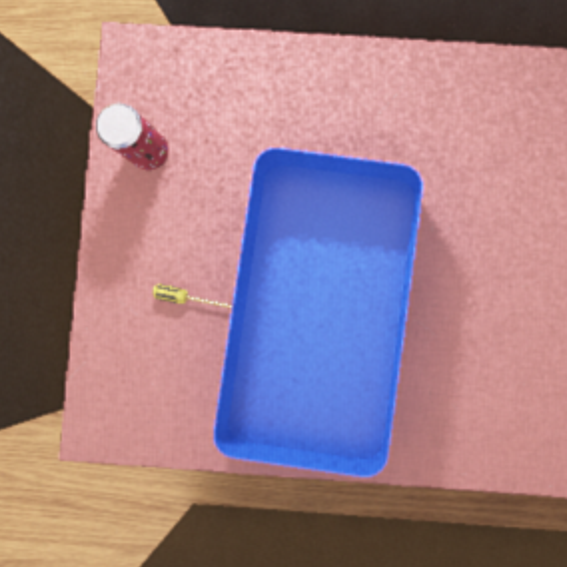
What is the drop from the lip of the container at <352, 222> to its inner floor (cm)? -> 9.3 centimeters
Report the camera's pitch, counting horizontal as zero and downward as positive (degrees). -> 84°
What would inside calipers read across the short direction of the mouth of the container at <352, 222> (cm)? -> 19.9 centimeters
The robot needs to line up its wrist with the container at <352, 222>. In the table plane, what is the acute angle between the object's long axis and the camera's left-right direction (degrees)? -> 82°
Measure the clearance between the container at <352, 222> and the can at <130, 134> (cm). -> 13.0 centimeters
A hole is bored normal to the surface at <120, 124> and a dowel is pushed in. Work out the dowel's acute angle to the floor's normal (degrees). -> 0°
